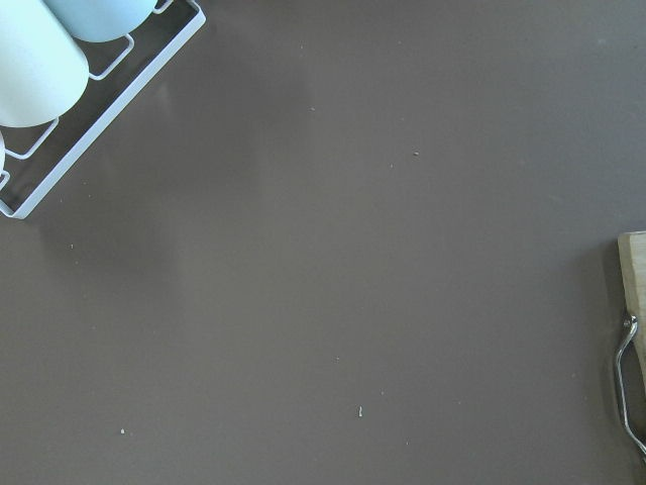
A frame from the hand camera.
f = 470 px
Input: Check: the point at (453, 126) nearer than 80 centimetres to camera?
Output: yes
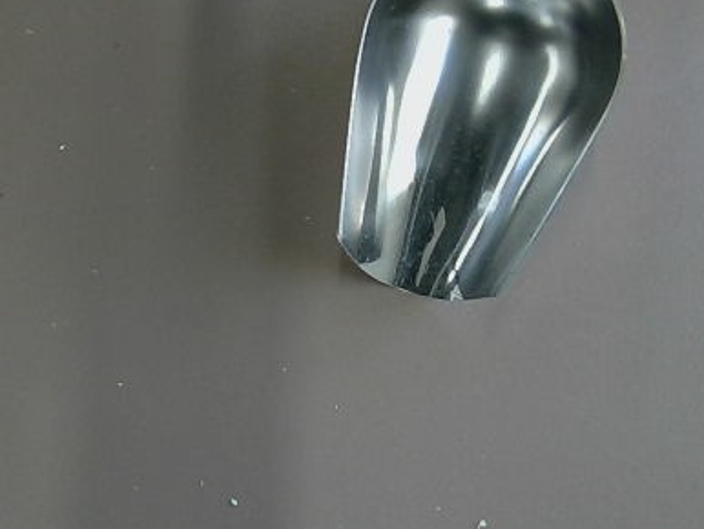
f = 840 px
Input: Check: the point at (476, 436) nearer than 30 centimetres to camera?
Output: no
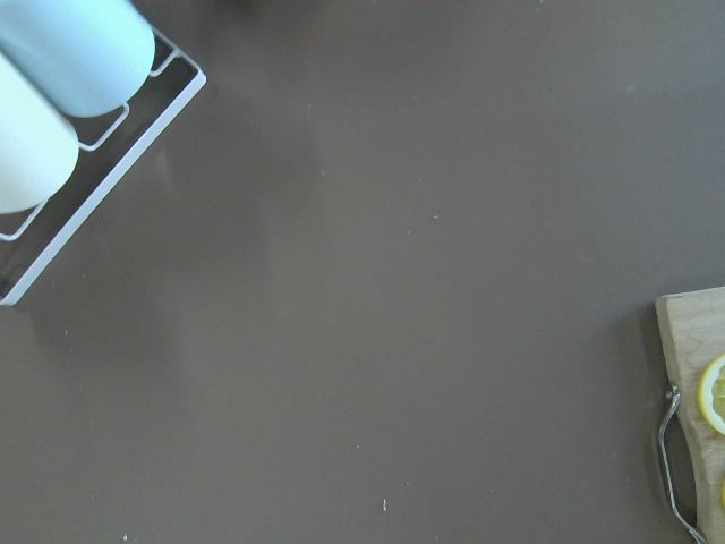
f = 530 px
Input: Check: the point at (511, 75) nearer than 70 centimetres to camera?
Output: yes
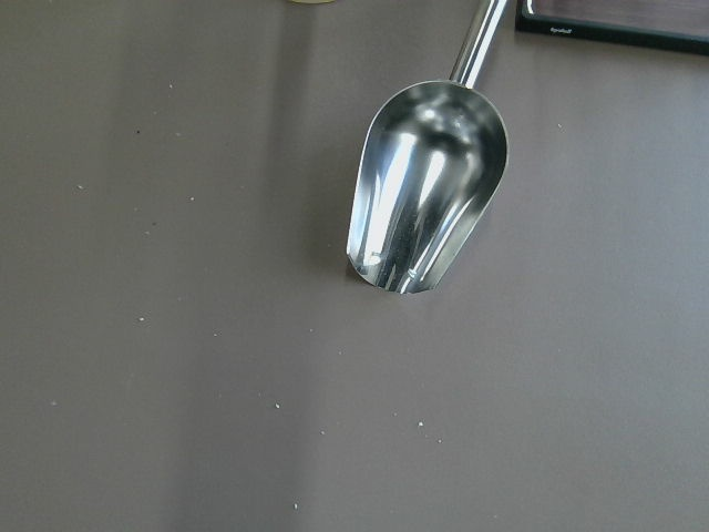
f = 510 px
Input: Check: the point at (379, 123) nearer than 80 centimetres to camera?
Output: yes
